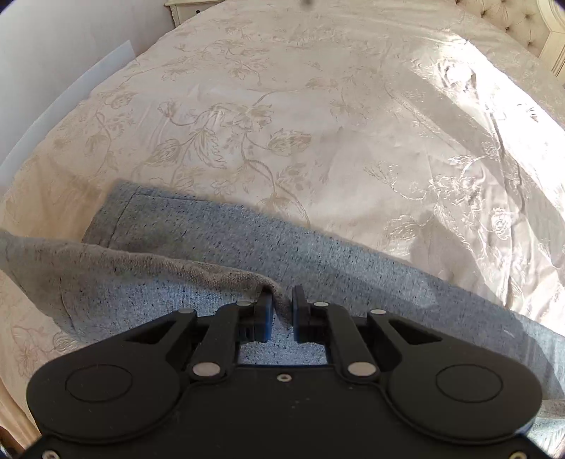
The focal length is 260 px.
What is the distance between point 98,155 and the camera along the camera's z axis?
33.8 centimetres

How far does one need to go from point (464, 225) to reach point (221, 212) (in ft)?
1.05

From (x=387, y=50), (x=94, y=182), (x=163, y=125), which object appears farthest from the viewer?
(x=387, y=50)

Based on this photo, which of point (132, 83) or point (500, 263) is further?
point (132, 83)

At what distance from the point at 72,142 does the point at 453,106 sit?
778 mm

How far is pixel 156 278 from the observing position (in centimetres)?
15.1

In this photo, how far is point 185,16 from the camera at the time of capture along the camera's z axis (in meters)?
1.13

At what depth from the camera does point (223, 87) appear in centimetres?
40.6

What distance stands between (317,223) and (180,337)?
0.24 m

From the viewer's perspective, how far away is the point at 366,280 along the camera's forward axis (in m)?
0.27

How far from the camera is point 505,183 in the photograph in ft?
1.11

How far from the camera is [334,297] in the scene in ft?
0.86

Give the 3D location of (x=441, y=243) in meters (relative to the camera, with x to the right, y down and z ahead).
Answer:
(0.197, 0.016, 0.289)

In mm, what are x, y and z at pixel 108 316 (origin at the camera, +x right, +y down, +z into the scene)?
(-123, 60, 144)

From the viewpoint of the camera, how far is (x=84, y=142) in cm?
34.9

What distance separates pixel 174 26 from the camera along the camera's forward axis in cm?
121.9

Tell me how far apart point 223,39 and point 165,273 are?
0.64m

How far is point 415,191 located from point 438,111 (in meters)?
0.24

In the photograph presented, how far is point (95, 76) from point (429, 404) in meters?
1.55

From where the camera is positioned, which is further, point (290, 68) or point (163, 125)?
point (290, 68)

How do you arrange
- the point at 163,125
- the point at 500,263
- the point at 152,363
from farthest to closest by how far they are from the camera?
the point at 163,125 > the point at 500,263 > the point at 152,363

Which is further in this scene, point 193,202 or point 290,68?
point 290,68

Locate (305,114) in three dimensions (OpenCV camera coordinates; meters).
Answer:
(0.032, -0.181, 0.379)
